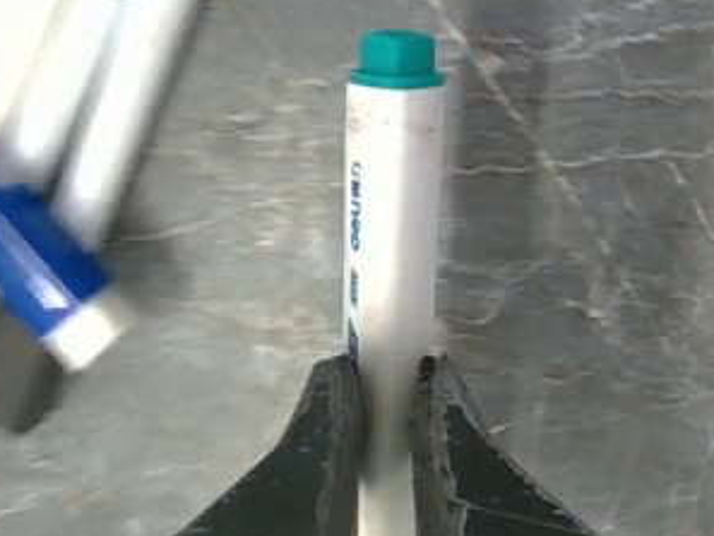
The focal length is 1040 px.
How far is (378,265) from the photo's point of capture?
13.8cm

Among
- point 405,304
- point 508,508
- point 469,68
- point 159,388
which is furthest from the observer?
point 159,388

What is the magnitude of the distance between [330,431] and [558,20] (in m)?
0.08

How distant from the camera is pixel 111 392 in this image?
197 millimetres

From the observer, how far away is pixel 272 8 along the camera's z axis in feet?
0.57

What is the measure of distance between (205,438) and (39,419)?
30mm

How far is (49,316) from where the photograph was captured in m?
0.17

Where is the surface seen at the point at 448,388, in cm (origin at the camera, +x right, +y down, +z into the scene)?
(1.2, 1.5, 12.9)

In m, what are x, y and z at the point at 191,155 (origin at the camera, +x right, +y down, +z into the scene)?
(-0.029, -0.020, 0.183)

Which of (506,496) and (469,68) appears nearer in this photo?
(506,496)

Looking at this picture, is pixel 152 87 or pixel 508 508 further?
pixel 152 87

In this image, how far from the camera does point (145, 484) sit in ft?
0.66

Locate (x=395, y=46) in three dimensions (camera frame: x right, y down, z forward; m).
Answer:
(0.005, -0.028, 0.131)

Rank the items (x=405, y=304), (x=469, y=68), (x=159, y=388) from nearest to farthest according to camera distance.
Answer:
(x=405, y=304)
(x=469, y=68)
(x=159, y=388)

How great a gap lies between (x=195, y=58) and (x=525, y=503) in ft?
0.37

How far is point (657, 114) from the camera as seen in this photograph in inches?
6.35

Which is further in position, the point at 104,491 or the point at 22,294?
the point at 104,491

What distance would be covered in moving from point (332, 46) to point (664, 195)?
5.9 cm

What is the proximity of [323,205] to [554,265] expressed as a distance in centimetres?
4.0

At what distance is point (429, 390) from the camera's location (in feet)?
0.42

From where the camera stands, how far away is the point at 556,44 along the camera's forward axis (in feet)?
0.54

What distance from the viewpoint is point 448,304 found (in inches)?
6.96

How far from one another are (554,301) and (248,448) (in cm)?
6.3
